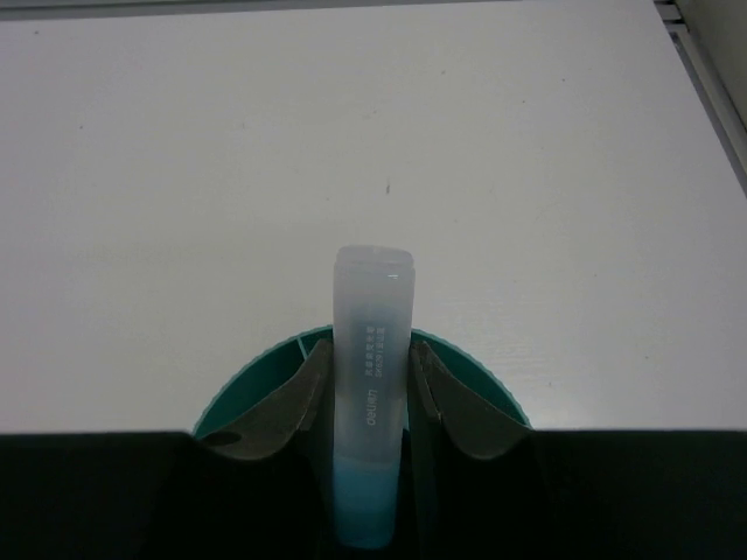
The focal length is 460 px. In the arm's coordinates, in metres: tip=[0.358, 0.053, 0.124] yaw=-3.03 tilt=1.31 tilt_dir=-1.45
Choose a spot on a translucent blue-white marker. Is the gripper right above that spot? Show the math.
Translucent blue-white marker: at (375, 277)
Where the gripper would land: (373, 352)
Gap right in the picture ~ 0.001 m
Gap up in the picture ~ 0.013 m
Picture right, in the arm's axes = (cos(yaw), sin(yaw)) = (cos(-3.03), sin(-3.03)) = (-0.994, -0.111)
Picture up, in the arm's axes = (-sin(yaw), cos(yaw)) = (0.111, -0.994)
Move = gap right * picture right + gap up * picture up = 0.001 * (-0.994, -0.111) + 0.013 * (0.111, -0.994) = (0.000, -0.013) m
Goal = tip + move = (0.358, 0.053) + (0.000, -0.013) = (0.358, 0.040) m
Distance to move = sqrt(0.000**2 + (-0.013)**2) = 0.013 m
Lined up (within 0.02 m)? 0.013 < 0.02, so yes
